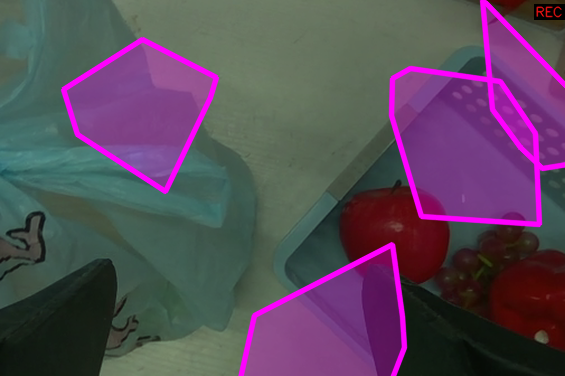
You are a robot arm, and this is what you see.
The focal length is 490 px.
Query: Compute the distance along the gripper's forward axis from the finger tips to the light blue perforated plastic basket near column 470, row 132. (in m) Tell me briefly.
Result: Something like 0.227 meters.
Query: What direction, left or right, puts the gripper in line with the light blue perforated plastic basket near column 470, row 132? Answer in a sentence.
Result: For the light blue perforated plastic basket near column 470, row 132, it's right.
